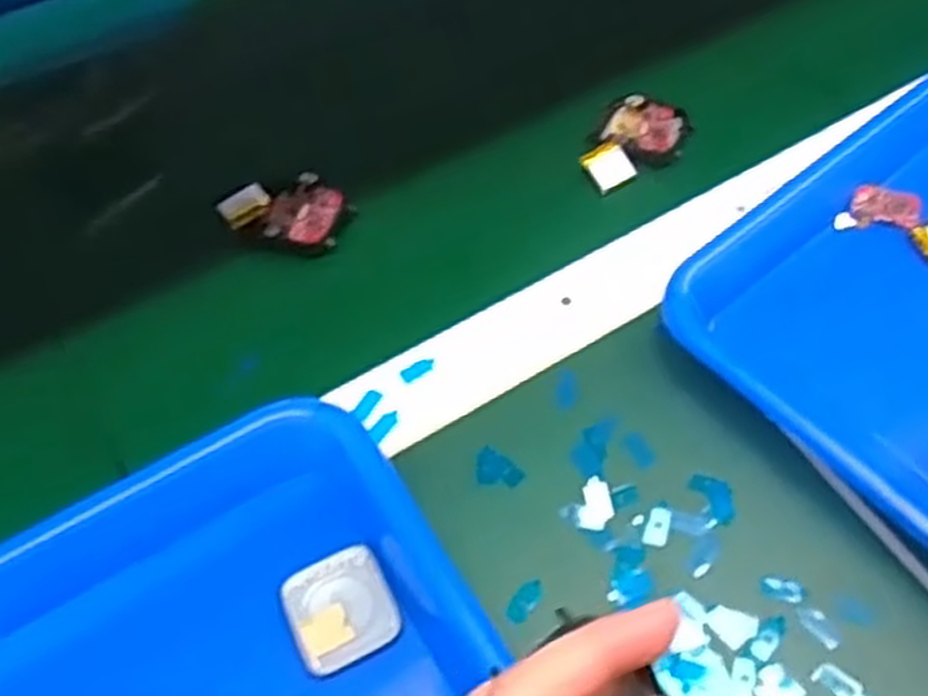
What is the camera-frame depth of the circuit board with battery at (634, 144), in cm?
49.2
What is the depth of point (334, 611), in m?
0.340
